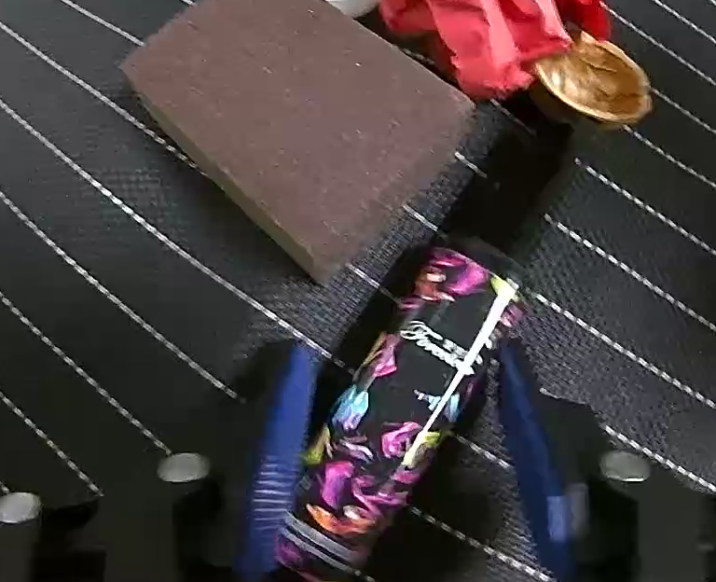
Which of these two is further from the camera: the spot at pixel x=410, y=314, the spot at pixel x=200, y=211? Answer: spot at pixel x=200, y=211
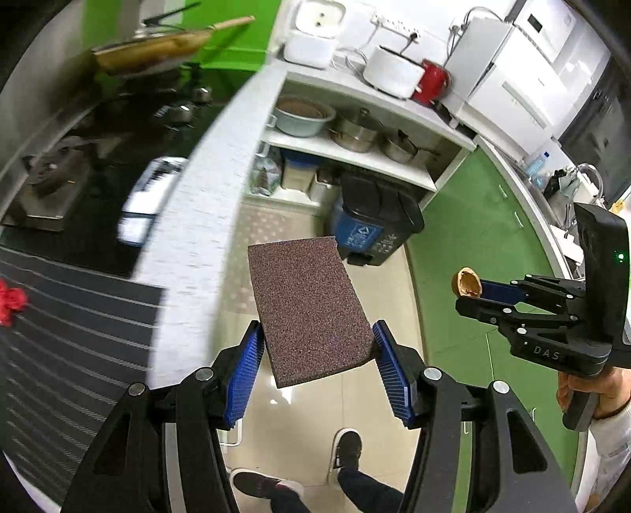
Which of these two is further from the camera: the spot at pixel x=303, y=276, the spot at pixel x=180, y=281? Answer: spot at pixel x=180, y=281
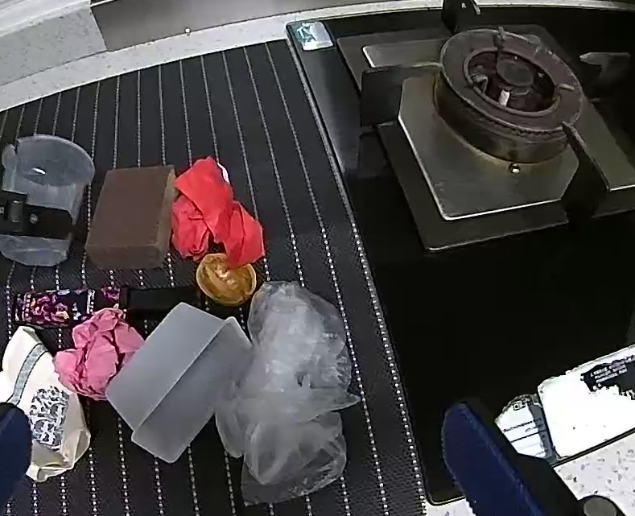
Which of these two is further from the camera: the spot at pixel x=325, y=377, the spot at pixel x=485, y=179? Answer: spot at pixel x=485, y=179
